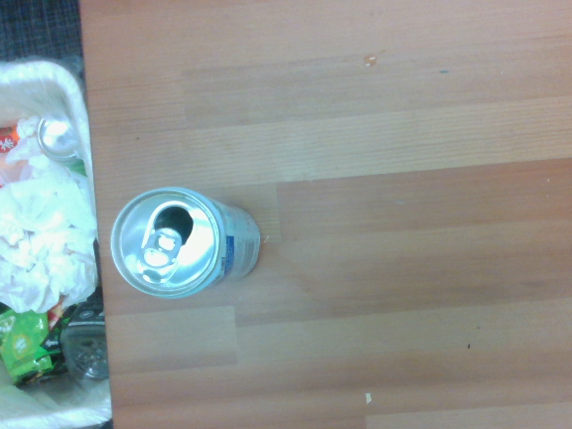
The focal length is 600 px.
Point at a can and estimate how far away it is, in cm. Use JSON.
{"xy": [180, 241], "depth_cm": 28.2}
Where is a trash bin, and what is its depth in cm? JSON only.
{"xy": [63, 406], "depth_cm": 53.4}
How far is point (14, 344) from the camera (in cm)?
57.2
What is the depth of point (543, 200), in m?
0.42
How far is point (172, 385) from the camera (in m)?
0.43
